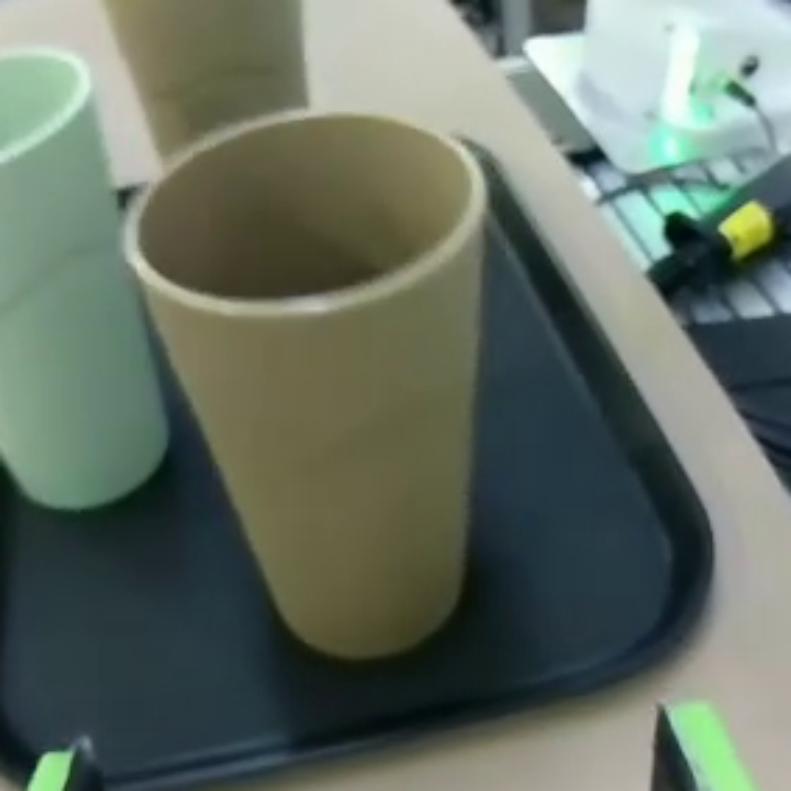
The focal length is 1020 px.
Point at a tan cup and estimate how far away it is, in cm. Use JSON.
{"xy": [306, 250], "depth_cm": 28.9}
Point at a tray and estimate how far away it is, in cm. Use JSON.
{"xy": [118, 627], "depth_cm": 34.6}
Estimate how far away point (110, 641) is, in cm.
34.3
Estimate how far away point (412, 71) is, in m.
0.612
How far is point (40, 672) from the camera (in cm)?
33.5
